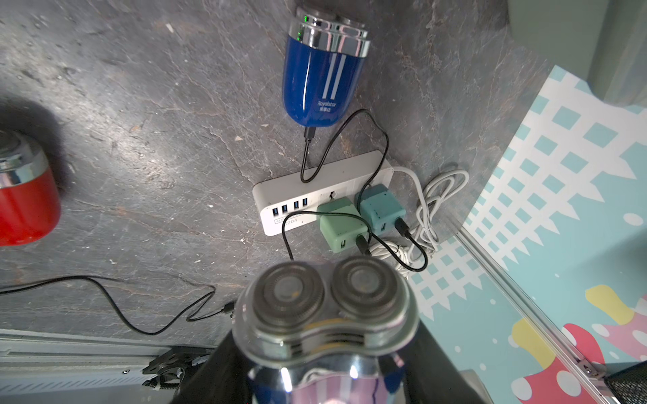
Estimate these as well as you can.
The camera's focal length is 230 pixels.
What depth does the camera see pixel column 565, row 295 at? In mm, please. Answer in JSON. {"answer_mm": 540}
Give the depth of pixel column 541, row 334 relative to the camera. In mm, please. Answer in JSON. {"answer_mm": 625}
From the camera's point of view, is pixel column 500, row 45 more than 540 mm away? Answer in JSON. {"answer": false}
